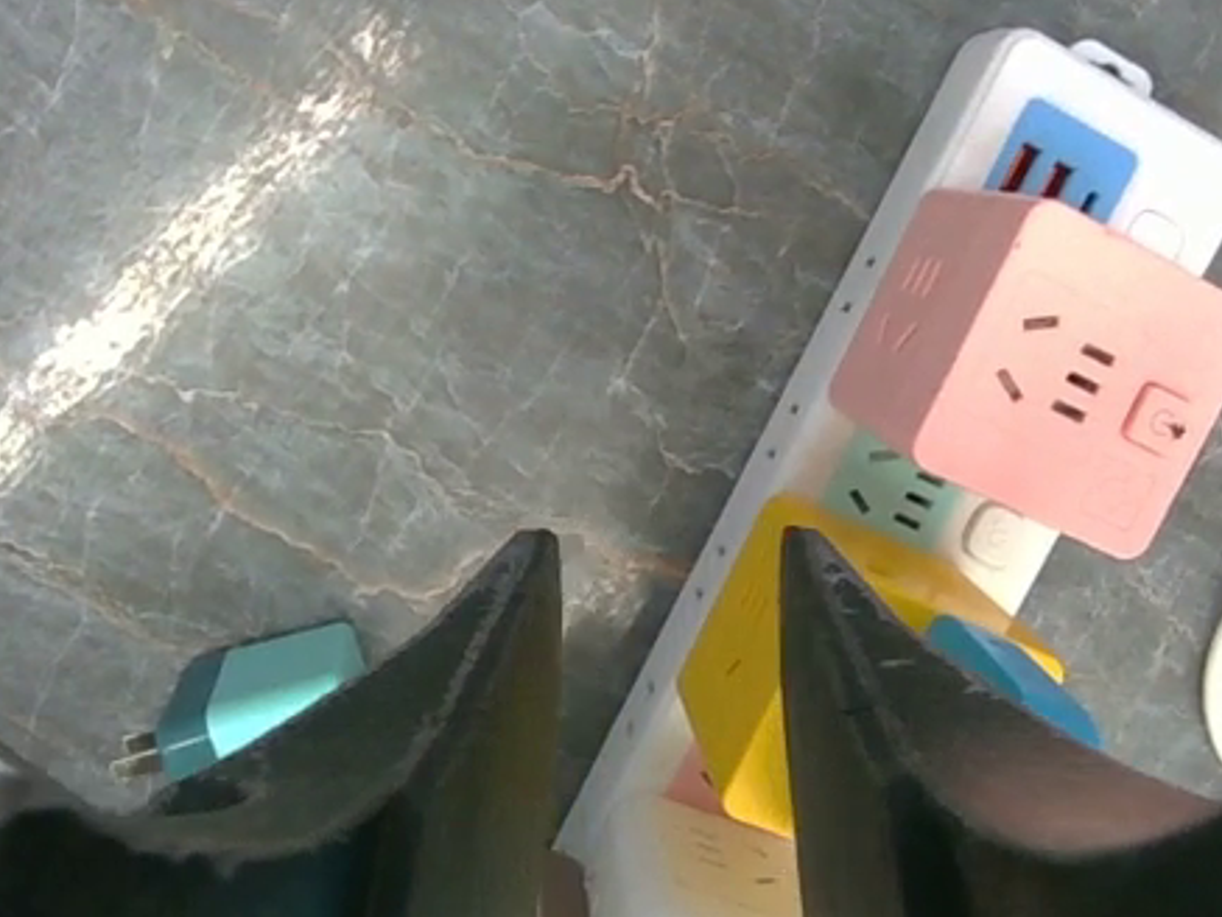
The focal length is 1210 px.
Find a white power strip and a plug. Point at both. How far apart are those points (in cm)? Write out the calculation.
White power strip: pixel (1013, 68), depth ≈ 28.6 cm
Plug: pixel (264, 680), depth ≈ 29.6 cm
Difference across the image ≈ 23.4 cm
Depth difference = 29.6 − 28.6 = 1.0 cm
Total distance = √(difference across the image² + depth difference²) = √(23.4² + 1.0²) = 23.4 cm
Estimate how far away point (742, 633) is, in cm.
28.0
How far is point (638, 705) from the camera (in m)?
0.325
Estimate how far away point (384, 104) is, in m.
0.293
